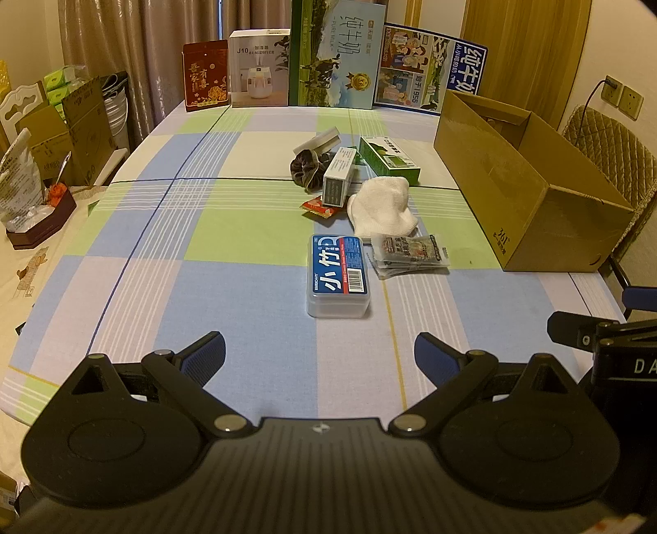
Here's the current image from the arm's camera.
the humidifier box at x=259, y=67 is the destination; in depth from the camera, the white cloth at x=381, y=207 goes farther
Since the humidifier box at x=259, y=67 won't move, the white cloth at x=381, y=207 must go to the left in the image to meet it.
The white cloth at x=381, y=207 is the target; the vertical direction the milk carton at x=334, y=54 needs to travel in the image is down.
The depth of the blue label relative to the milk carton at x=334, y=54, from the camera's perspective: closer.
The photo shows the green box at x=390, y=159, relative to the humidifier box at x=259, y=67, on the right.
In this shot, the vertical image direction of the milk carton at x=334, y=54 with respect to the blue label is up.
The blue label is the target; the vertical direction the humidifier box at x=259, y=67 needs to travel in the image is down.
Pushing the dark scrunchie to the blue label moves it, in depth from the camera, closer
